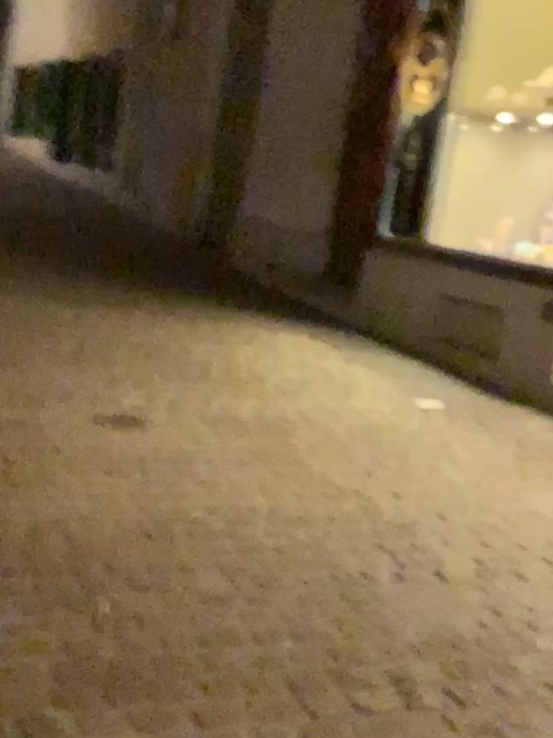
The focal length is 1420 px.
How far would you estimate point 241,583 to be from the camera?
10.8ft

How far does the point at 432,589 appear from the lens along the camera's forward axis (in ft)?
11.1

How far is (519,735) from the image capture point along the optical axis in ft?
8.81

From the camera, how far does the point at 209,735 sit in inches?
101

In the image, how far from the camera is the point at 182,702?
2674 mm

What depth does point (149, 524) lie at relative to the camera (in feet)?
11.9
